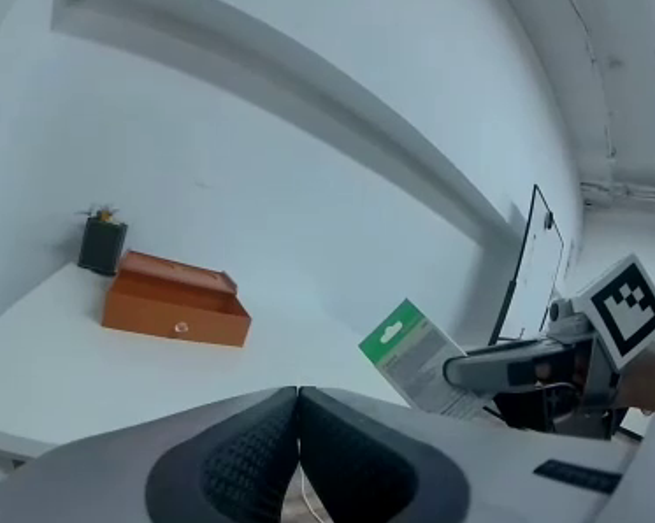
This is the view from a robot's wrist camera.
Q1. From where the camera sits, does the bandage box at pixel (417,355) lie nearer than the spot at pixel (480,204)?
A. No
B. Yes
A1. B

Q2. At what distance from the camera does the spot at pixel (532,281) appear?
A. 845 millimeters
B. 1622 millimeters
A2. B

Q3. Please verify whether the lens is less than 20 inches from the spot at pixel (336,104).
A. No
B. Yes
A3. A

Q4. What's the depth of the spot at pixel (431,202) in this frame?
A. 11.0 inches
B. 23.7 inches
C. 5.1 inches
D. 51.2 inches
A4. D

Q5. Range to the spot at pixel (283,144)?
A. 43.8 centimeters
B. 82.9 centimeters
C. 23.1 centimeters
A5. B

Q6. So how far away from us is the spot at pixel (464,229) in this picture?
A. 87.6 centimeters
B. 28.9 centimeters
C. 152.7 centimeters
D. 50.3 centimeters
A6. C

